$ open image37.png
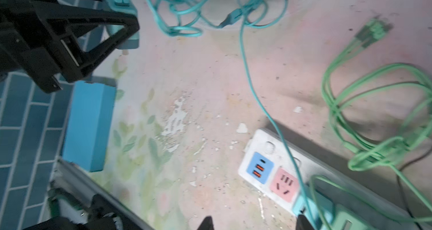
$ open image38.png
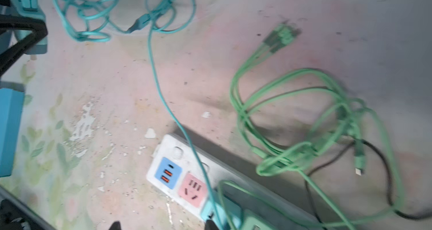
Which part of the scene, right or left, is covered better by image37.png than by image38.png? left
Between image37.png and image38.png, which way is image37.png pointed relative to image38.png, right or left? left
